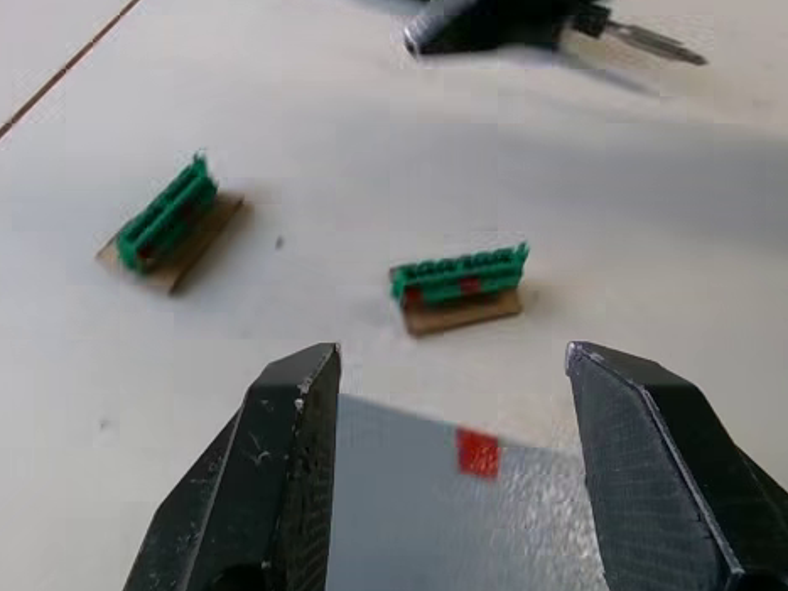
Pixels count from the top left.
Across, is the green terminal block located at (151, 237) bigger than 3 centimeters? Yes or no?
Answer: No
